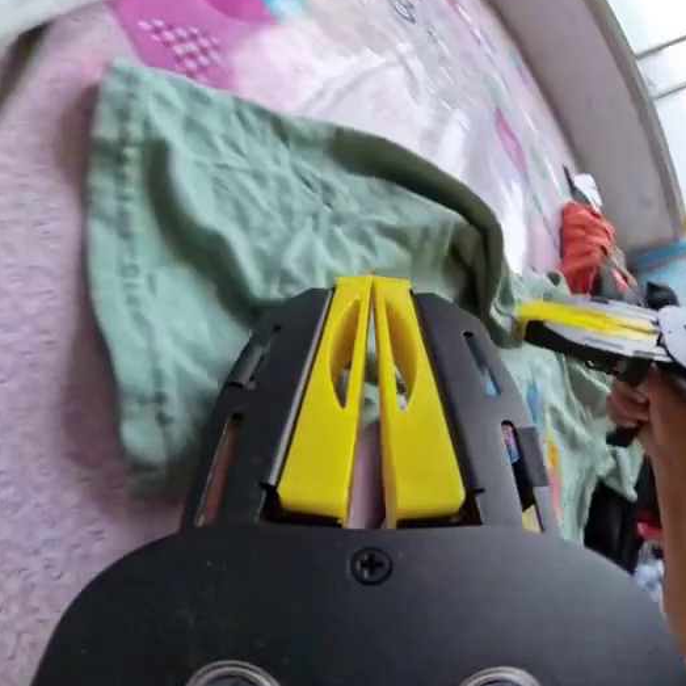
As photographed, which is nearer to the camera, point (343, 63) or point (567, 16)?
point (343, 63)

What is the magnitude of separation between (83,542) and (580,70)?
8.177 ft

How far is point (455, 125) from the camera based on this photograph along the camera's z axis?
1.523 feet

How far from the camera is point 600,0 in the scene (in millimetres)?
1106

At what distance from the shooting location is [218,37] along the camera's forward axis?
0.197 meters

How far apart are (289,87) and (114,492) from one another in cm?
28.7

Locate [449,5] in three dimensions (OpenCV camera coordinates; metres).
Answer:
(0.274, -0.860, 0.669)

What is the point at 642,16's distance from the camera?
3.610 feet

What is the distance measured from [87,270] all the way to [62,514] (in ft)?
0.328

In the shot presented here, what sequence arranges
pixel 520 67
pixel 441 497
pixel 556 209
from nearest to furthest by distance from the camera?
pixel 441 497
pixel 556 209
pixel 520 67

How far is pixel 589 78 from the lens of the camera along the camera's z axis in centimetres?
142.8

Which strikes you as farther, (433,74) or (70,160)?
(433,74)

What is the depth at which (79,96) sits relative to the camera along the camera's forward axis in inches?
5.05

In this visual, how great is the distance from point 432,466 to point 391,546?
0.82 inches

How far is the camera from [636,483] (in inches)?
23.94

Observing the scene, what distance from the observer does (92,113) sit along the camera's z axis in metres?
0.134

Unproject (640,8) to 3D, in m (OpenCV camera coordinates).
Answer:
(1.722, -1.824, 1.070)

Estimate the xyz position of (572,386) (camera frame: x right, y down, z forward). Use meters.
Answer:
(0.389, 0.085, 0.560)

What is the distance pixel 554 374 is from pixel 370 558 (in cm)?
55.2

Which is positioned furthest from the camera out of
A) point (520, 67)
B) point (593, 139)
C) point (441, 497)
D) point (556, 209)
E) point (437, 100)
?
point (593, 139)

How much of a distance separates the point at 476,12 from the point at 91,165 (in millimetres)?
1483

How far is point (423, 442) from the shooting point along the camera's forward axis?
0.075 meters

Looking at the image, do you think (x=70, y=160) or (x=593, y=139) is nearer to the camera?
(x=70, y=160)
